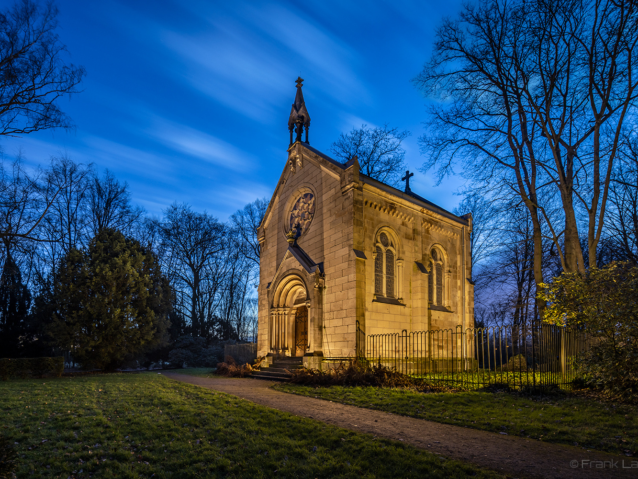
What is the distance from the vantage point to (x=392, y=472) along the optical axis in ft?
14.1

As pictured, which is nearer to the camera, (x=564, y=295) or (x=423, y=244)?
(x=564, y=295)

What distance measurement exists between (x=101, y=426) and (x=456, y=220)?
710 inches

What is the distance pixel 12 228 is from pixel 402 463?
286 inches

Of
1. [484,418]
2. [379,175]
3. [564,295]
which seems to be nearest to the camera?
[484,418]

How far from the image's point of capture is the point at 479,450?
5123 mm

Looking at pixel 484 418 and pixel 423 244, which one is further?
pixel 423 244

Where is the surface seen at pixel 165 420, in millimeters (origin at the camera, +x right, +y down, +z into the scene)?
(-2792, 3301, 6865)

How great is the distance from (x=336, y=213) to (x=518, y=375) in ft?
30.5

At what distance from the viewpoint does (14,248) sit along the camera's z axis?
6.38 meters

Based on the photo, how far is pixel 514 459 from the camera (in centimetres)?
471

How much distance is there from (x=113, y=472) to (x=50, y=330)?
1668cm

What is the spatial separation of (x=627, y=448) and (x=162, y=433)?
682 cm

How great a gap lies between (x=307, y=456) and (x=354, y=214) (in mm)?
10831

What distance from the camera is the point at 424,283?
654 inches

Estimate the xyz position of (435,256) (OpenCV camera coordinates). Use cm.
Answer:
(596, 84, 1891)

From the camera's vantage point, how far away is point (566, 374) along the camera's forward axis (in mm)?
10674

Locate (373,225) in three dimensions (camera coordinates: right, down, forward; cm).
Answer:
(232, -60, 1571)

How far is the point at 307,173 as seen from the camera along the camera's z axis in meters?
18.4

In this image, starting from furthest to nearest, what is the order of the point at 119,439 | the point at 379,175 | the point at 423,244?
the point at 379,175 > the point at 423,244 > the point at 119,439

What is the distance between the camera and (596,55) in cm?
1206

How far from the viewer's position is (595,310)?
930 centimetres

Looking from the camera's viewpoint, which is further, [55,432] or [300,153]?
[300,153]
